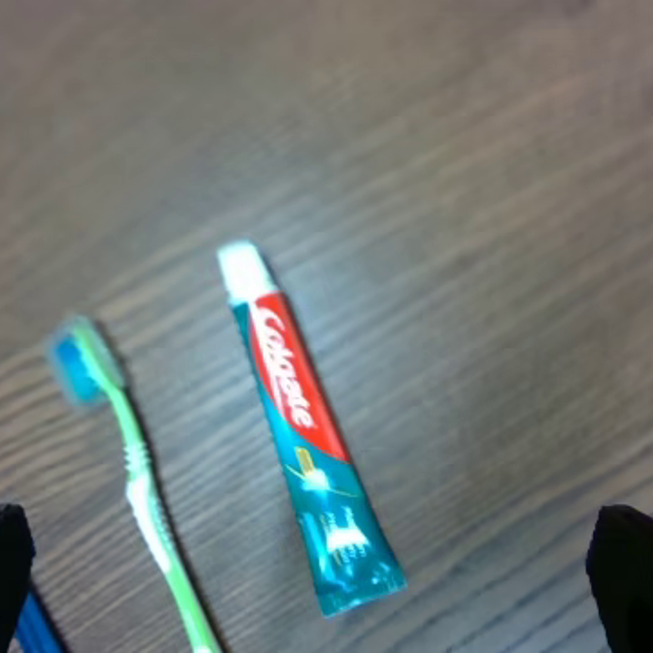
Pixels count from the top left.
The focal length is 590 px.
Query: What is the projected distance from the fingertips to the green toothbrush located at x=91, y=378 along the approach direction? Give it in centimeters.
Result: 13.6 centimeters
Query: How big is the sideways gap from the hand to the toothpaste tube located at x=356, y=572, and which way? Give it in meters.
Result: right by 0.020 meters
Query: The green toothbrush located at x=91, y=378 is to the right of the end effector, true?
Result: no
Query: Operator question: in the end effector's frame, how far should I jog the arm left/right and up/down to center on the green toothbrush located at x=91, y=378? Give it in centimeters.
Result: left by 8.6 centimeters, then down by 4.8 centimeters
